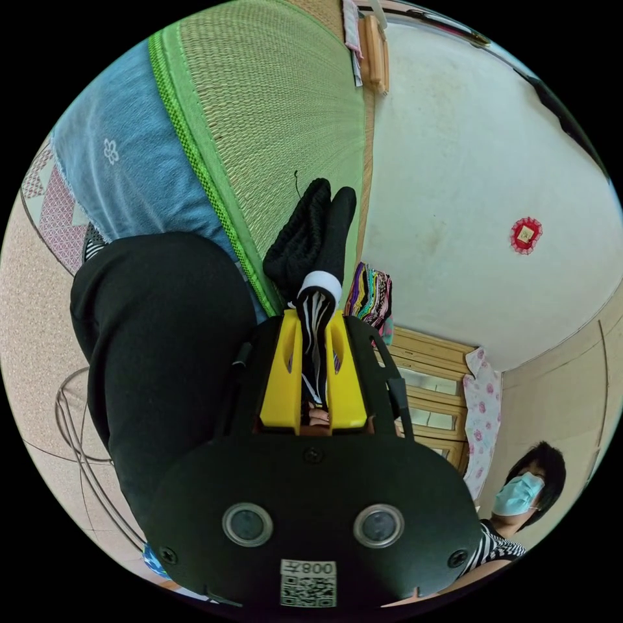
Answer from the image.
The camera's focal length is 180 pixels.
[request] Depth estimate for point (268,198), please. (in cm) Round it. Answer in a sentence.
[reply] Point (268,198) sits about 17 cm away.
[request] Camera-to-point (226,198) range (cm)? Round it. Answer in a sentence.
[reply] Its depth is about 11 cm.
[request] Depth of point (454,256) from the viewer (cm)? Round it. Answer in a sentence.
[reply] Its depth is about 92 cm.
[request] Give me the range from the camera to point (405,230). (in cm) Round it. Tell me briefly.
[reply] Roughly 95 cm.
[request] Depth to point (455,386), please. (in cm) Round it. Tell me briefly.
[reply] Depth: 133 cm.
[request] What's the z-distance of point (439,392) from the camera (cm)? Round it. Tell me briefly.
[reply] Depth: 134 cm.
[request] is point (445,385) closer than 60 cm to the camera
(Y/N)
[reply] N
